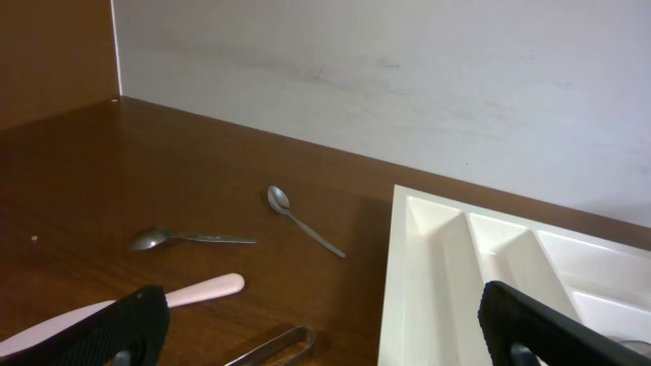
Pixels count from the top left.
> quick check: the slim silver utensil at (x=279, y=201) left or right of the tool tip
left
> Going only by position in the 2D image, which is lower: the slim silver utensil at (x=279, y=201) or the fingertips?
the fingertips
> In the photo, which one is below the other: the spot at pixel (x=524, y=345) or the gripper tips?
the spot at pixel (x=524, y=345)
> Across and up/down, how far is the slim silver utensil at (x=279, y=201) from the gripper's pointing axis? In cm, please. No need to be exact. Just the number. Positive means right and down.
-6, 14
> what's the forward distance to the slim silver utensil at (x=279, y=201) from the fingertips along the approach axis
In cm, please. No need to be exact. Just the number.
31
